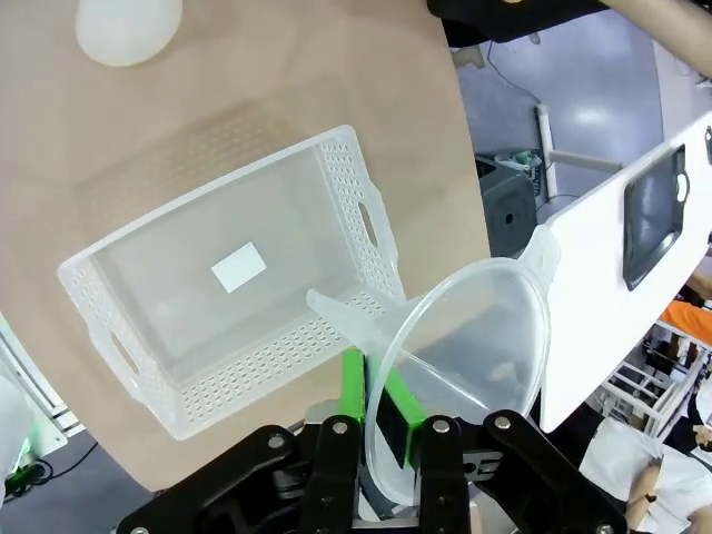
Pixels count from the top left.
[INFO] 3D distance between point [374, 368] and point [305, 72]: 34.4 cm
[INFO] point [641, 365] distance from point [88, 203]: 431.1 cm
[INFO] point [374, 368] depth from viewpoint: 14.4 cm
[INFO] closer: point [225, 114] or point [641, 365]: Point [225, 114]
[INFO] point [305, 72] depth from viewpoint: 37.9 cm
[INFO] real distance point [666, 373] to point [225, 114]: 420.3 cm
